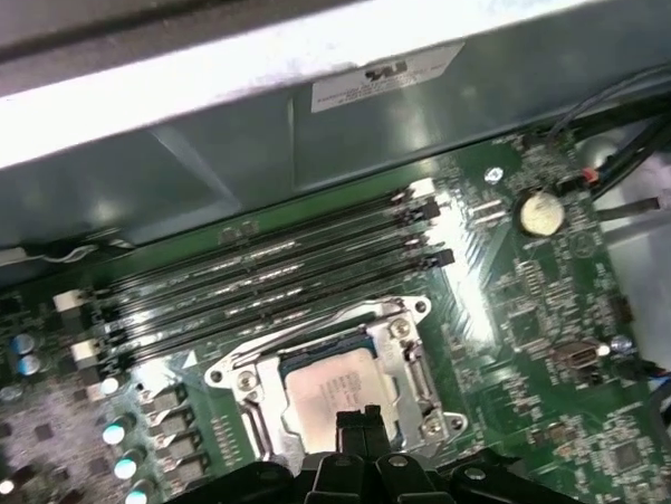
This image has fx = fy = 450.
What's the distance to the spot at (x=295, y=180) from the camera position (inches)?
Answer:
Looks like 6.5 inches.
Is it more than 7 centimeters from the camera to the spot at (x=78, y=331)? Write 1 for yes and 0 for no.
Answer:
1
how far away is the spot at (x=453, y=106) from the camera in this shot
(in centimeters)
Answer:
That's 13.0 centimeters.
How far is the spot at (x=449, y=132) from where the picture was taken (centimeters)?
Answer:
About 17.0 centimeters.
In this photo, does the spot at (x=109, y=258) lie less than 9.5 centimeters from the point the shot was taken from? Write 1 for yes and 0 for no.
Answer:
0
